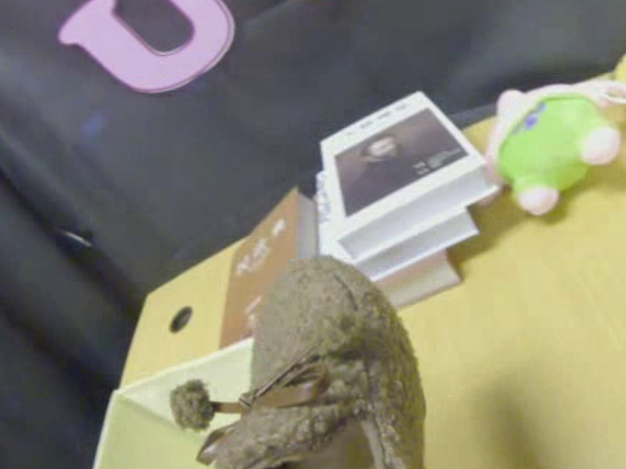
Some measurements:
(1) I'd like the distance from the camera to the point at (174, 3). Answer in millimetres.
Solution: 745
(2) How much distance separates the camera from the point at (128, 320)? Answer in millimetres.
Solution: 1010
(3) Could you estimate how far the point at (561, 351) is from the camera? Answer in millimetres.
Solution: 345
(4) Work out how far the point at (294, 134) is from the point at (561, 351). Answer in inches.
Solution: 27.4
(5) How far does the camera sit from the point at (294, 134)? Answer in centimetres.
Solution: 90.2
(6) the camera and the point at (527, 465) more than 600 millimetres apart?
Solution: No
